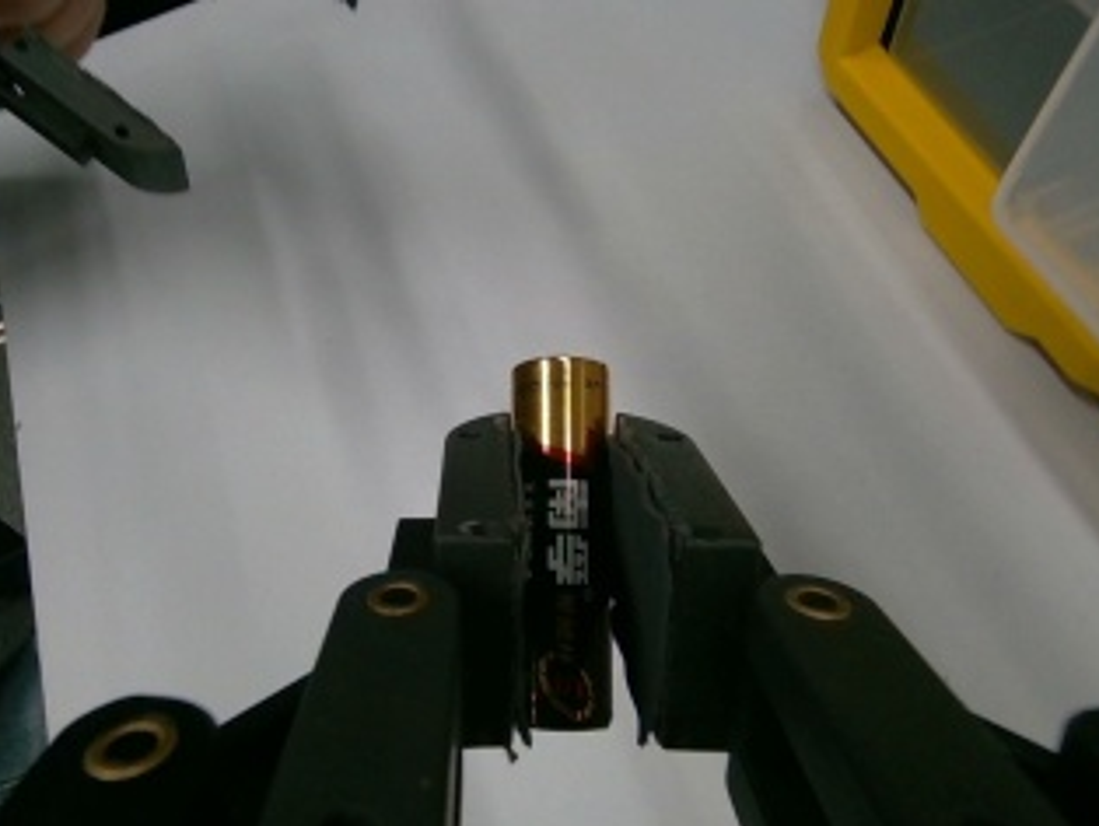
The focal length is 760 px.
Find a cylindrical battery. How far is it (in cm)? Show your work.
Location: (561, 383)
Edge pixels: (559, 358), (565, 729)
Size in pixels = sqrt((565 - 559)^2 + (729 - 358)^2) = 371 px
Physical size ≈ 4.5 cm
Distance from the camera = focal length * physical size / size in pixels = 760 * 4.5 / 371 = 9.2 cm
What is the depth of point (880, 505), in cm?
23.0
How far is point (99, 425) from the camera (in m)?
0.287
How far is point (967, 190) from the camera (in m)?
0.244
